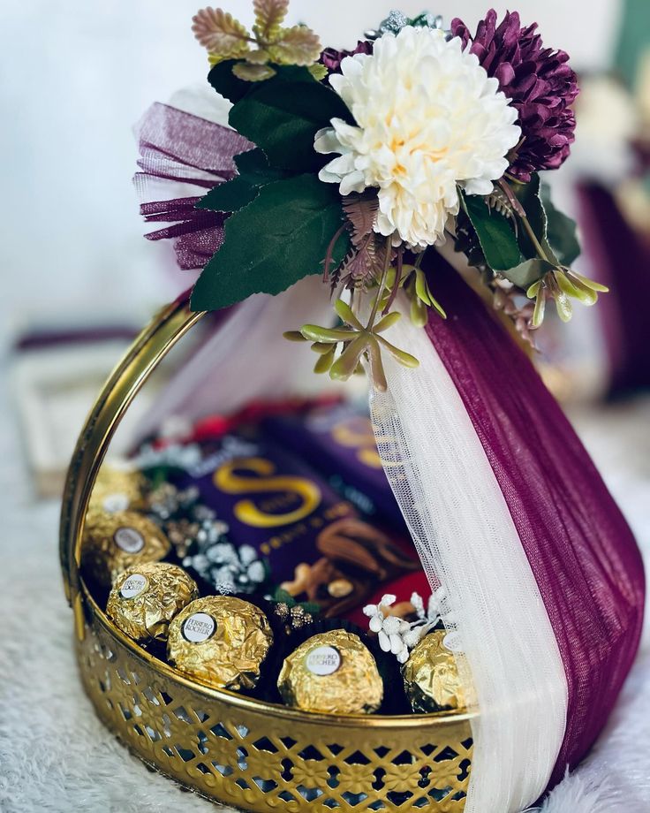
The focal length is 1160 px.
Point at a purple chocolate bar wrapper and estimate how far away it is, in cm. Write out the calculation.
Pixel: (266, 498)
Edges: (202, 445), (321, 553)
Size in the image = sqrt((321 - 202)^2 + (553 - 445)^2) = 161 px
Actual size ≈ 6.7 cm
Distance from the camera = focal length * actual size / size in the image = 1160 * 6.7 / 161 = 48.3 cm
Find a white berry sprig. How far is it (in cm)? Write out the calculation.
Pixel: (400, 627)
Edges: (371, 631), (439, 614)
Size in the image = sqrt((439 - 371)^2 + (631 - 614)^2) = 70 px
Actual size ≈ 2.2 cm
Distance from the camera = focal length * actual size / size in the image = 1160 * 2.2 / 70 = 36.5 cm
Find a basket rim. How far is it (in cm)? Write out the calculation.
Pixel: (267, 704)
Edges: (94, 616), (472, 718)
Size in the image = sqrt((472 - 94)^2 + (718 - 616)^2) = 392 px
Actual size ≈ 11.9 cm
Distance from the camera = focal length * actual size / size in the image = 1160 * 11.9 / 392 = 35.2 cm
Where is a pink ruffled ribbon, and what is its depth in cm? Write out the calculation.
Pixel: (179, 170)
Edges: (176, 108), (190, 267)
Size in the image = sqrt((190 - 176)^2 + (267 - 108)^2) = 160 px
Actual size ≈ 5.2 cm
Distance from the camera = focal length * actual size / size in the image = 1160 * 5.2 / 160 = 37.7 cm
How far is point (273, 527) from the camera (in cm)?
46.0
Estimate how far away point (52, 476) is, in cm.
58.3
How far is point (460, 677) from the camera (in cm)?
35.5
